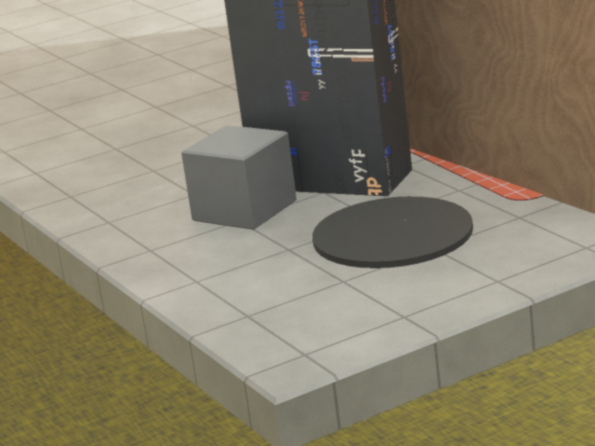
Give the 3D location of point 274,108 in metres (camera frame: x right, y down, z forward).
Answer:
(-0.013, -0.067, 0.986)

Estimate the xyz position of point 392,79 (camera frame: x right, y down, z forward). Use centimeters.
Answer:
(5.5, -8.3, 97.5)

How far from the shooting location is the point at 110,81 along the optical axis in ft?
4.11

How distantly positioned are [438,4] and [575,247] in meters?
0.18

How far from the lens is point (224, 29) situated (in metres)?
1.34

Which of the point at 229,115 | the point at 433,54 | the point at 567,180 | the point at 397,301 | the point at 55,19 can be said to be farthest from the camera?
the point at 55,19

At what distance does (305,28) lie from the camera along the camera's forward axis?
3.138 feet

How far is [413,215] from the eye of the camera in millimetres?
940

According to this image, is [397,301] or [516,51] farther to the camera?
[516,51]

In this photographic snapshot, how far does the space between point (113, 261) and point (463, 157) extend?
21.8 cm

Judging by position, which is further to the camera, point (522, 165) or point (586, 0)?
point (522, 165)

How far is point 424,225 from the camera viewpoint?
0.93m

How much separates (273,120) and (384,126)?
6.7 centimetres

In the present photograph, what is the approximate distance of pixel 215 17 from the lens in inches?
54.38

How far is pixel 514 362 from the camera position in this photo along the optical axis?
2124 mm

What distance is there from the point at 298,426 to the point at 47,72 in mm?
587

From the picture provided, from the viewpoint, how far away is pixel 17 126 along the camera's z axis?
118.2cm
